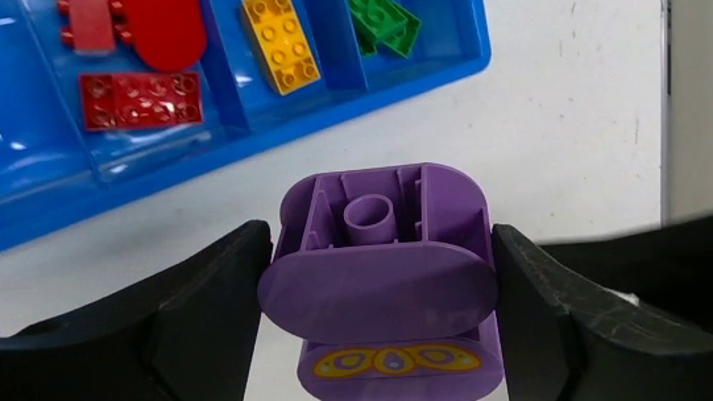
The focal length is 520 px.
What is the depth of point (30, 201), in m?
0.27
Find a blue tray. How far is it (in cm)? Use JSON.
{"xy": [54, 174], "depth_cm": 29.3}
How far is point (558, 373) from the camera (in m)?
0.08
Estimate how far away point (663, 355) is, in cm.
5.1
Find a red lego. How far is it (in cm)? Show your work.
Location: (119, 99)
Endpoints: (140, 73), (142, 126)
Size in the image = √((142 − 140)² + (126 − 73)²) = 53 px
Real size ≈ 3.0 cm
Distance from the camera = focal length × real size ÷ size in the image = 520 × 3.0 ÷ 53 = 29.4 cm
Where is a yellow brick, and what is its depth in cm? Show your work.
Location: (270, 19)
Endpoints: (258, 49), (302, 31)
Size in the image = √((302 − 258)² + (49 − 31)²) = 48 px
Real size ≈ 3.2 cm
Distance from the camera = focal length × real size ÷ size in the image = 520 × 3.2 ÷ 48 = 34.7 cm
